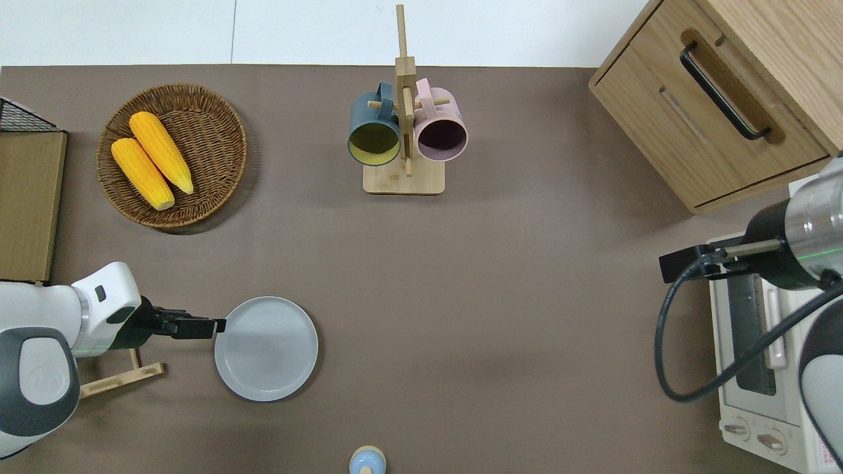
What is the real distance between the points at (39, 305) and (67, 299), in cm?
3.1
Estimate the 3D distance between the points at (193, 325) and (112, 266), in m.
0.133
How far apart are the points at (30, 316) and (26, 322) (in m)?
0.008
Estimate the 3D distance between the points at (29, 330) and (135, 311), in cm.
13.4
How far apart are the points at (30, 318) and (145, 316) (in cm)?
13.7
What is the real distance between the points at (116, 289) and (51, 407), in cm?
14.1
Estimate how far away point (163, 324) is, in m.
0.633
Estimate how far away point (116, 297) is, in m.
0.543
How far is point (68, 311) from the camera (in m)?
0.519
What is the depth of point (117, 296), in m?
0.543
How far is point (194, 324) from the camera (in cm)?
64.3
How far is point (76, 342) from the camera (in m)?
0.527
